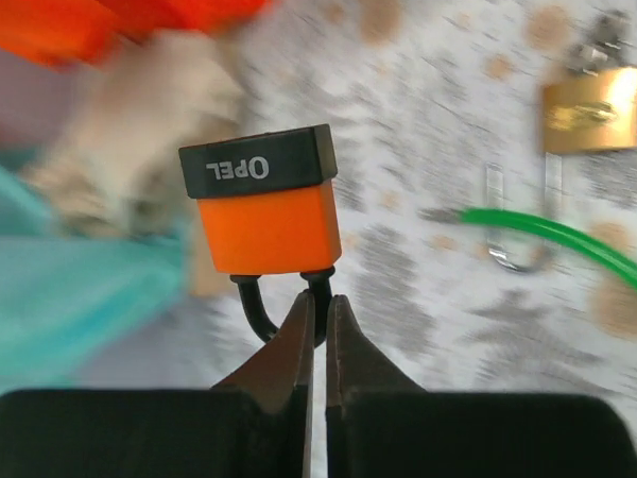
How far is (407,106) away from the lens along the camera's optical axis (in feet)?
1.23

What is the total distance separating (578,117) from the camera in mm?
274

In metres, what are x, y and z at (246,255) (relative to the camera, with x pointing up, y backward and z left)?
(-0.005, -0.142, 0.022)

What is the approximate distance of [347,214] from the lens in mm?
429

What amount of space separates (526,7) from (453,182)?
12.8cm

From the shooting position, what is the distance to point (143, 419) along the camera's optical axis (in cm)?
3.2

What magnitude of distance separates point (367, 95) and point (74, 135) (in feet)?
1.12

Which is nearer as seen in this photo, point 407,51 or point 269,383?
point 269,383

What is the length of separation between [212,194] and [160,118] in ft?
1.20

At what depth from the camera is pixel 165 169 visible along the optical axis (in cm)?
48.5

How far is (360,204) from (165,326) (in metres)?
0.41

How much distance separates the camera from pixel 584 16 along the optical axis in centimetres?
28.3

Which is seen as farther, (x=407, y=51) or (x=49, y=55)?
(x=407, y=51)

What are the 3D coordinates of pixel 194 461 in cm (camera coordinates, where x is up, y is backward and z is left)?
(-1.5, -3.0, 0.8)

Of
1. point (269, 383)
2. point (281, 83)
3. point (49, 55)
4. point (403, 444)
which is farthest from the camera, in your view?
point (281, 83)

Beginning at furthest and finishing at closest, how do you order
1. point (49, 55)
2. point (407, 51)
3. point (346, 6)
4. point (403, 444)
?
point (346, 6) > point (407, 51) > point (49, 55) > point (403, 444)

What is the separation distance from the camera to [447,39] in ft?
1.14

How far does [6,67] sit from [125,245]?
0.32m

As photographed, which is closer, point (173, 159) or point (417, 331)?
point (417, 331)

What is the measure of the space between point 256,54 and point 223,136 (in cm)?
9.6

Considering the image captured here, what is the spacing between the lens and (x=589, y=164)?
0.29m

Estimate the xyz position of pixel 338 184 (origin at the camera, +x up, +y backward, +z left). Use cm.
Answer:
(5.2, -43.4, -1.9)

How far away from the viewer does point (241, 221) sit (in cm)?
13.8
